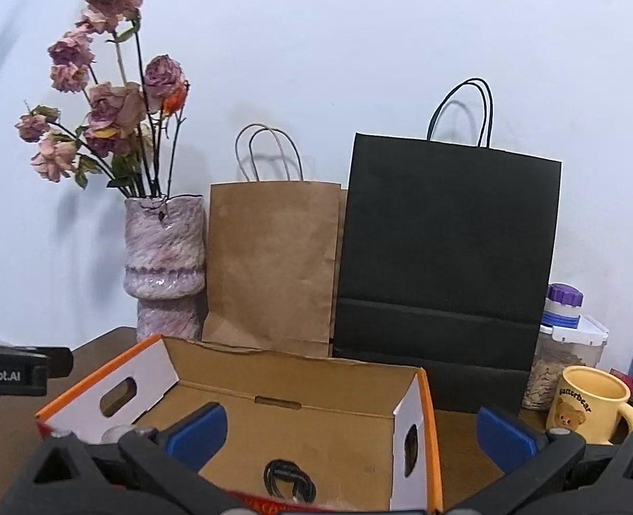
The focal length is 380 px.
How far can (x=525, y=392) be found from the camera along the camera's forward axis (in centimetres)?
42.6

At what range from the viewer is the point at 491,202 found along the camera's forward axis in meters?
0.404

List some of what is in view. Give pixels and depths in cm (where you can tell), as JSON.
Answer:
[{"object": "coiled black cable", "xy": [288, 479]}, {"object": "box", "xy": [291, 388], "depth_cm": 43.1}, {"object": "jar", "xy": [566, 351], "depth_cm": 39.9}, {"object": "yellow bear mug", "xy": [591, 406], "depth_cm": 31.5}]

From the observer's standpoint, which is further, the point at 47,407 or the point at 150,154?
the point at 150,154

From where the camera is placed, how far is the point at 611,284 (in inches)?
18.45

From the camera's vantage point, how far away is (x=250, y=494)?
0.653 feet

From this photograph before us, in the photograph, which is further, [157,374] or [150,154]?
[150,154]

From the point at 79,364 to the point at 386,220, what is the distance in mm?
495

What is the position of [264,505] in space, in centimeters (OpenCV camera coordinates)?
(-3.6, 15.0, 19.8)

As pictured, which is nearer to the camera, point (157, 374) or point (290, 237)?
point (157, 374)

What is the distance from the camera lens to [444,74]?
495 mm

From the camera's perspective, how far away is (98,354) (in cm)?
53.3

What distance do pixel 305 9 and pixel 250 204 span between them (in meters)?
0.337

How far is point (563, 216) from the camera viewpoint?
0.480 m

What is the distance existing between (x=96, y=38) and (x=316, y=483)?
2.996 ft

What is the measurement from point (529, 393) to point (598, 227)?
27.7 centimetres

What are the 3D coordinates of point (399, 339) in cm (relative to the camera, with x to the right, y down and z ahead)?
(10.0, 9.9, 44.7)

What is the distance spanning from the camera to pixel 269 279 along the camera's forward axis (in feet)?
1.728
